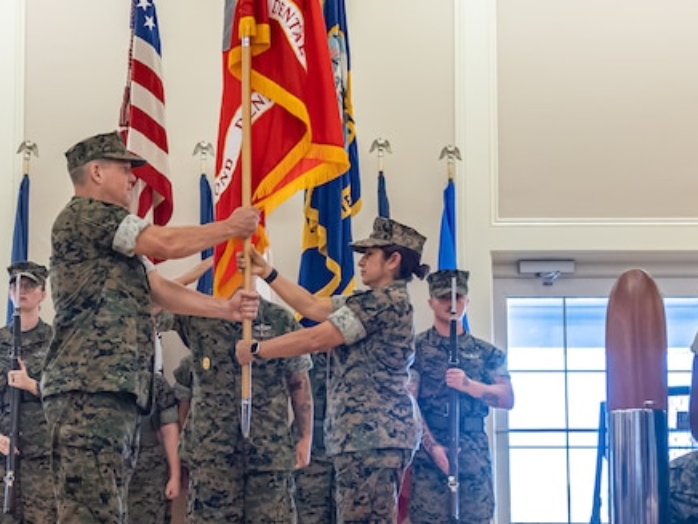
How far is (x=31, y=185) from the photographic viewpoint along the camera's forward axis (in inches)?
340

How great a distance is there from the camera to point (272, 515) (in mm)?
6660

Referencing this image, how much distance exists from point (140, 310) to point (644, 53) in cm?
444

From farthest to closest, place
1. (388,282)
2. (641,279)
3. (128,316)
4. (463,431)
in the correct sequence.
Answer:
(463,431)
(388,282)
(128,316)
(641,279)

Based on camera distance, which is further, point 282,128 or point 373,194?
point 373,194

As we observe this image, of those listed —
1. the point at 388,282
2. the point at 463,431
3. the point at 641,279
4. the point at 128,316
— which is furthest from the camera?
the point at 463,431

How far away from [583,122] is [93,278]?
4.18m

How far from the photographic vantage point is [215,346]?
6.85m

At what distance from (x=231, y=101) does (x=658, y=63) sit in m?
3.83

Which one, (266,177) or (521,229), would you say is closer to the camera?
(266,177)

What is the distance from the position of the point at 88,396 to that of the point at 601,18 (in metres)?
4.67

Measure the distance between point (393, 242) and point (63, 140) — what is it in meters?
2.95

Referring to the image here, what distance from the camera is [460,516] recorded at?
7.81 metres

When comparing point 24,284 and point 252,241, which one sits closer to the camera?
point 252,241

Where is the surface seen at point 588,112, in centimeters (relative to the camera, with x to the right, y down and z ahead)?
(127, -79, 891)

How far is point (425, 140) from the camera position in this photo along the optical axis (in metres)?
8.83

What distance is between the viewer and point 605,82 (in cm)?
894

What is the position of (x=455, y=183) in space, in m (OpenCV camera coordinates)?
(0.55, -0.41, 8.74)

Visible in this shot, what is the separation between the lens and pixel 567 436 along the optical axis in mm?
8824

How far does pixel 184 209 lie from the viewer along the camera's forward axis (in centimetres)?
863

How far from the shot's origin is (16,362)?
7.47m

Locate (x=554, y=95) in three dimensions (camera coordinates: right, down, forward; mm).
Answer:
(1093, -890, 8917)

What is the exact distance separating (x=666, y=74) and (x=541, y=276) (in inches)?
50.0
